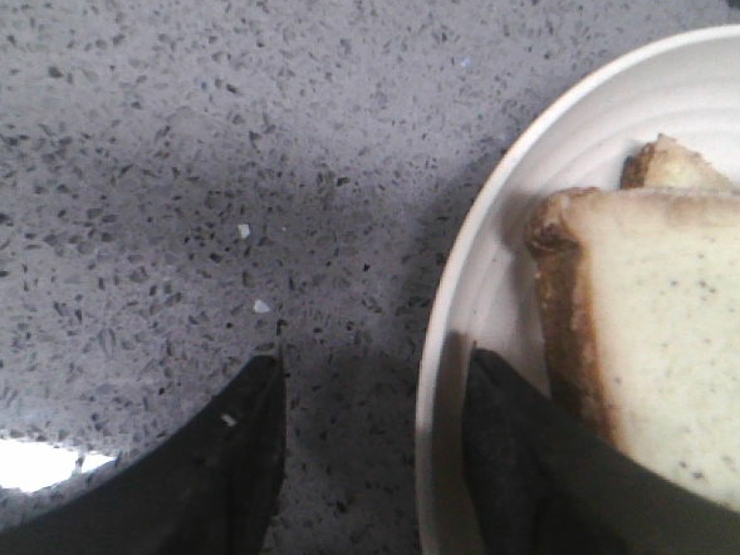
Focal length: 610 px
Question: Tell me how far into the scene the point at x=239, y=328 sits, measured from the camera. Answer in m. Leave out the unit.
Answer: 0.140

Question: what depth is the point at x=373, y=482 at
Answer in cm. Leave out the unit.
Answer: 14.2

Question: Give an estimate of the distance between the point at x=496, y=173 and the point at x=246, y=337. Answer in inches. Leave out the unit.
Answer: 2.6

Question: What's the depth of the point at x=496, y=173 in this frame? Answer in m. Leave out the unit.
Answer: 0.131

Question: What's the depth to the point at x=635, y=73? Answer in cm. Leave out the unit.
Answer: 14.2

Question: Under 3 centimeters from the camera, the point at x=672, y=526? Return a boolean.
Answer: False

